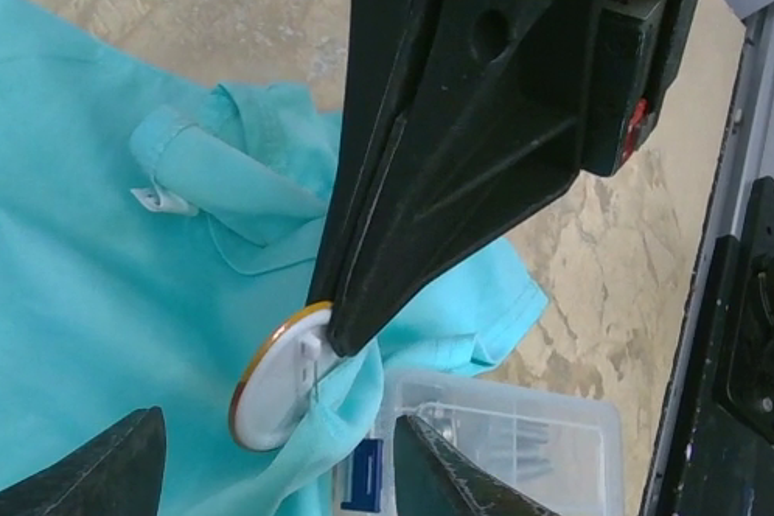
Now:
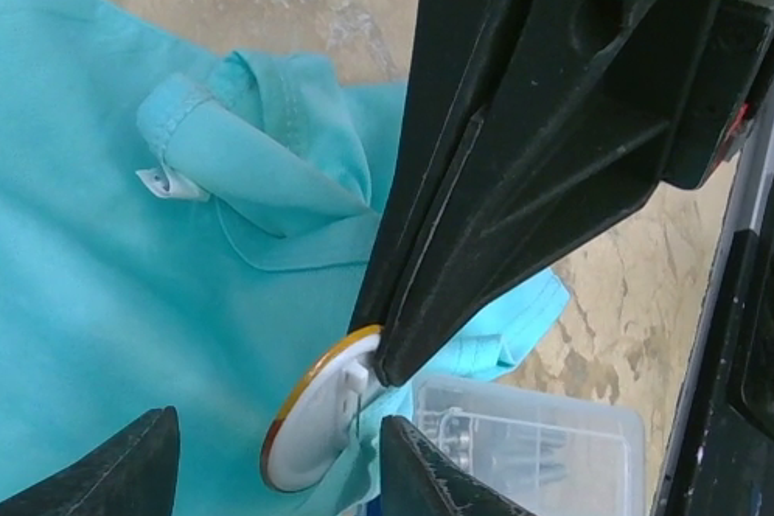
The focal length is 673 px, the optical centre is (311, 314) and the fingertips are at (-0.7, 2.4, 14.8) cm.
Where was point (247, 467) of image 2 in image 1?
[225, 437]
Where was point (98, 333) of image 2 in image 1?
[101, 333]
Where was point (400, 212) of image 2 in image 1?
[342, 202]
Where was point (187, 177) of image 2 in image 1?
[176, 194]
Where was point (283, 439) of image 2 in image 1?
[248, 402]
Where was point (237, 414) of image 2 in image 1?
[221, 400]
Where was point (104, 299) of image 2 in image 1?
[106, 303]
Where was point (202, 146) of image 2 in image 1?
[188, 166]
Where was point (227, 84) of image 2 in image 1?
[214, 113]
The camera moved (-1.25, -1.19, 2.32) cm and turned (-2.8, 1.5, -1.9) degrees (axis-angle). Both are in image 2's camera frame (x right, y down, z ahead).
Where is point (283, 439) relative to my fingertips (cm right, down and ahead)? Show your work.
Same point in image 1: (248, 402)
Lens distortion: small
Corrected for the turn = (248, 402) rotated by (2.8, -1.5, 1.9) degrees = (228, 367)
Shift in y = 367 − 439 = -72 px
Pixels from centre = 367 − 314 = 53 px
Depth = (focal length × move down − pixels from centre × move ahead) ÷ shift = (673 × (-1.19) − 53 × 2.32) ÷ (-72) = (-800.87 − 122.96) ÷ (-72) = -923.83 ÷ (-72) = 12.8 cm
Right of the camera = (x − centre x) × depth ÷ focal length = (283 − 311) × 12.8 ÷ 673 = -0.5 cm
Down from the camera = (y − centre y) × depth ÷ focal length = (439 − 314) × 12.8 ÷ 673 = 2.4 cm
Offset = (right, down, depth) − fingertips = (-0.5, 2.4, 12.8) − (-0.7, 2.4, 14.8) = (0.2, 0.0, -2.0) cm
Between the fingers? maybe
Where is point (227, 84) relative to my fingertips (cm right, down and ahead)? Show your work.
Same point in image 1: (214, 113)
Lens distortion: small
Corrected for the turn = (214, 113) rotated by (2.8, -1.5, 1.9) degrees = (202, 72)
Shift in x = 202 − 227 = -25 px
Pixels from centre = 202 − 311 = -109 px
Depth = (focal length × move right − pixels from centre × move ahead) ÷ shift = (673 × (-1.25) − (-109) × 2.32) ÷ (-25) = (-841.25 − (-252.88)) ÷ (-25) = -588.37 ÷ (-25) = 23.5 cm
Right of the camera = (x − centre x) × depth ÷ focal length = (227 − 311) × 23.5 ÷ 673 = -2.9 cm
Down from the camera = (y − centre y) × depth ÷ focal length = (84 − 314) × 23.5 ÷ 673 = -8.0 cm
Offset = (right, down, depth) − fingertips = (-2.9, -8.0, 23.5) − (-0.7, 2.4, 14.8) = (-2.2, -10.4, 8.7) cm
Between the fingers? no
